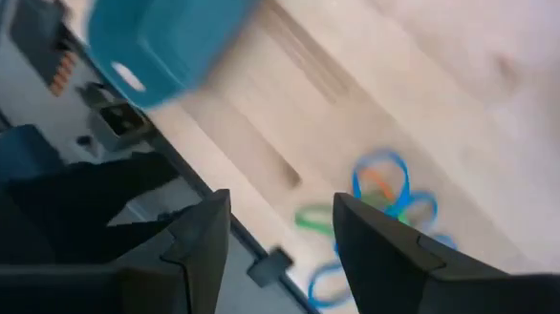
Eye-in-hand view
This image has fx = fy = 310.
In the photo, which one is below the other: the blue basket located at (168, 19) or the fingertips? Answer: the fingertips
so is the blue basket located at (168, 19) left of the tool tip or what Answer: yes
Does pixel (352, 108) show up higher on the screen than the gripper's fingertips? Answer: yes
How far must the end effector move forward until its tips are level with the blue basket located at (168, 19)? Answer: 22.4 centimeters
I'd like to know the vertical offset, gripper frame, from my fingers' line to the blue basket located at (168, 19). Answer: 6.9 centimeters up
